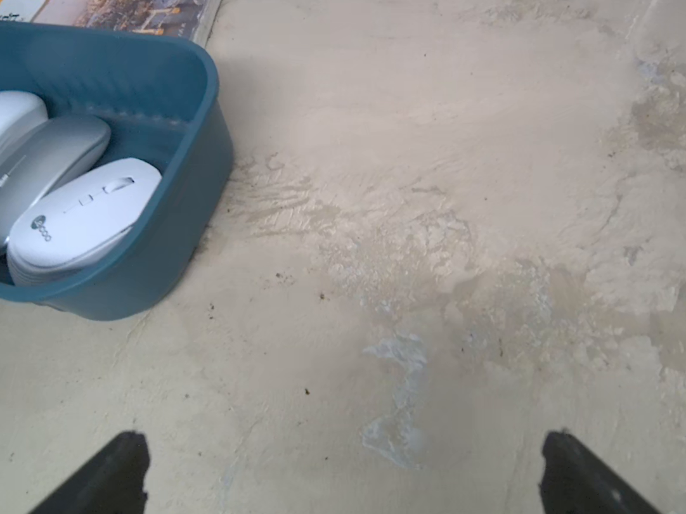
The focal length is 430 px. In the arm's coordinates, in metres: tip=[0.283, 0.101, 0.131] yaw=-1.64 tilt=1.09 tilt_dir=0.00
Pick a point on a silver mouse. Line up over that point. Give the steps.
Silver mouse: pixel (61, 151)
Going straight down, the gripper lands at: (378, 503)
Offset right in the picture ≈ -0.206 m
Offset up in the picture ≈ 0.186 m
Picture right, in the arm's axes = (cos(yaw), sin(yaw)) = (cos(-1.64), sin(-1.64)) = (-0.069, -0.998)
Picture up, in the arm's axes = (-sin(yaw), cos(yaw)) = (0.998, -0.069)
Move = offset right * picture right + offset up * picture up = -0.206 * (-0.069, -0.998) + 0.186 * (0.998, -0.069) = (0.200, 0.193) m
Goal = tip + move = (0.283, 0.101) + (0.200, 0.193) = (0.483, 0.294) m
Distance to move = sqrt(0.200^2 + 0.193^2) = 0.278 m
Lined up before the move (within 0.02 m)? 0.278 >= 0.02, so no
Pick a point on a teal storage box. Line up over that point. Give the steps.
Teal storage box: pixel (145, 82)
Going straight down, the gripper lands at: (378, 503)
Offset right in the picture ≈ -0.147 m
Offset up in the picture ≈ 0.223 m
Picture right, in the arm's axes = (cos(yaw), sin(yaw)) = (cos(-1.64), sin(-1.64)) = (-0.069, -0.998)
Picture up, in the arm's axes = (-sin(yaw), cos(yaw)) = (0.998, -0.069)
Move = offset right * picture right + offset up * picture up = -0.147 * (-0.069, -0.998) + 0.223 * (0.998, -0.069) = (0.233, 0.131) m
Goal = tip + move = (0.283, 0.101) + (0.233, 0.131) = (0.516, 0.232) m
Distance to move = sqrt(0.233^2 + 0.131^2) = 0.267 m
Lined up before the move (within 0.02 m)? 0.267 >= 0.02, so no
